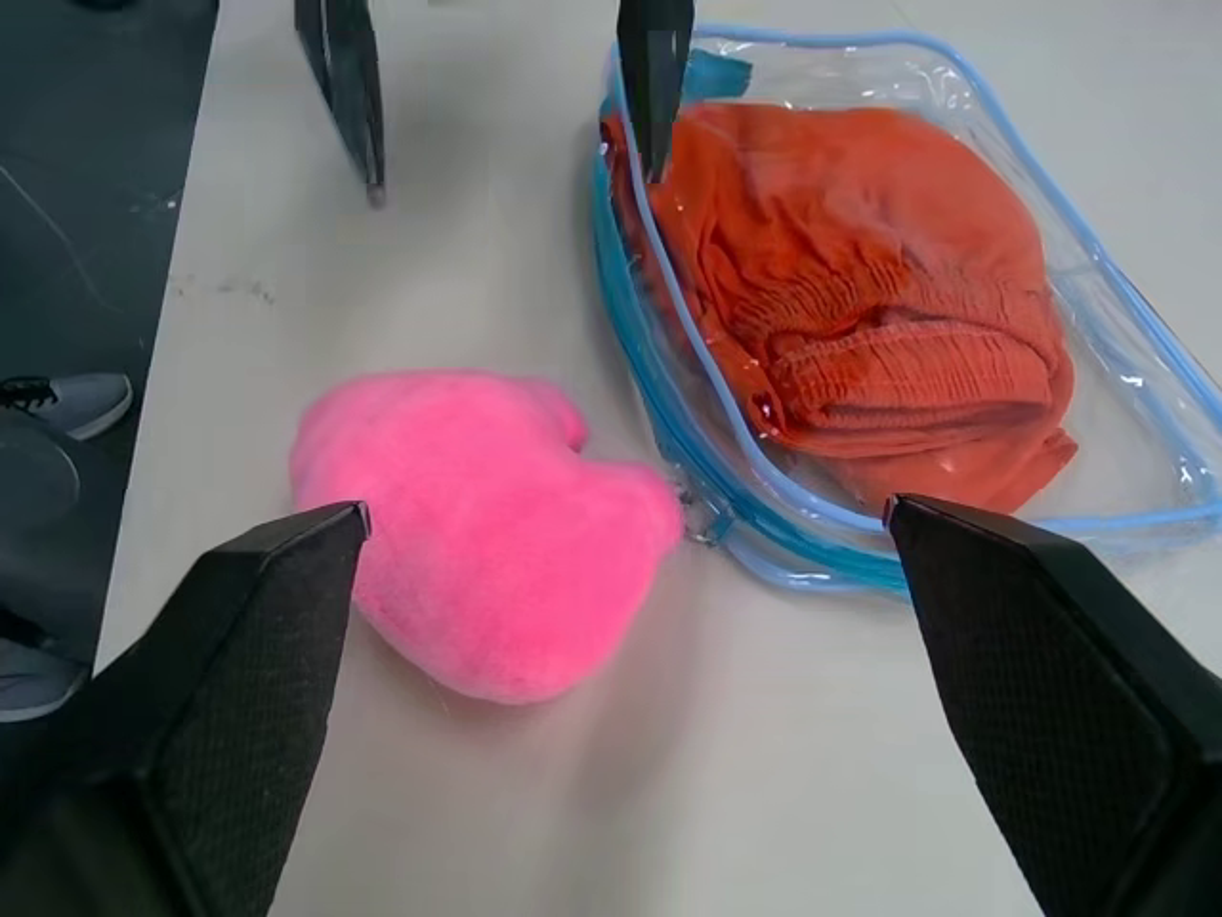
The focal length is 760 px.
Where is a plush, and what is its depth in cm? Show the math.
Position in the image: (510, 558)
Endpoints: (331, 393), (619, 641)
Apparent size = sqrt((619 - 331)**2 + (641 - 393)**2) = 380 px
Real size ~ 9.0 cm
Depth = focal length * real size / apparent size = 760 * 9.0 / 380 = 18.0 cm
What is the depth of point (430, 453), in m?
0.172
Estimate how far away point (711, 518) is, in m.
0.225
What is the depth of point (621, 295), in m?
0.252
